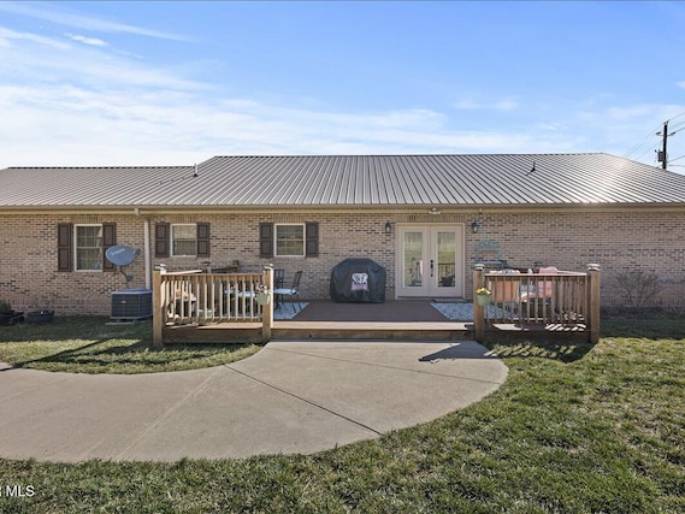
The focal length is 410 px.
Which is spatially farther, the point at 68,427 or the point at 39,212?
the point at 39,212

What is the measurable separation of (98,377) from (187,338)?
1.79 m

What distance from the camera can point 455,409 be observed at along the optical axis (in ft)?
13.4

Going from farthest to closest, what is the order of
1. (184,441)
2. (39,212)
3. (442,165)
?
(442,165)
(39,212)
(184,441)

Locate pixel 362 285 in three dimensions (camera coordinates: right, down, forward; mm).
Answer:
(540, 747, 10590)

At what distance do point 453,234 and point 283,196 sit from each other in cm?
485

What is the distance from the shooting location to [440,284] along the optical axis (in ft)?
37.4

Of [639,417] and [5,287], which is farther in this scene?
[5,287]

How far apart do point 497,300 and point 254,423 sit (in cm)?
544

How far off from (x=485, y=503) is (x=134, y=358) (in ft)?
18.1

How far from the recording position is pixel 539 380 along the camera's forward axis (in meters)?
4.86

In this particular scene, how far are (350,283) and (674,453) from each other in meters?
7.92

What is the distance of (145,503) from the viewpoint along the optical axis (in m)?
2.78

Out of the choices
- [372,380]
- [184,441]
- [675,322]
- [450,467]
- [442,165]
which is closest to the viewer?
[450,467]

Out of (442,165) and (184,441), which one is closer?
(184,441)

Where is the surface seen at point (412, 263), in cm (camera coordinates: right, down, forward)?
(197, 17, 1143)

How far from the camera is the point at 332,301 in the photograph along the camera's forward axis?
10834mm

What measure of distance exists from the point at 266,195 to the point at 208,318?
502 cm

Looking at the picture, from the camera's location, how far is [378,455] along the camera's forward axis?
10.7ft

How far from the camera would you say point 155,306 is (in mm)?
7038

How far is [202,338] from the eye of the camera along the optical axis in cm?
716

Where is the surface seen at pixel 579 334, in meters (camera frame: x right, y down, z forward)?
(3.98, 1.29, 6.74)

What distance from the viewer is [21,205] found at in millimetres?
10920
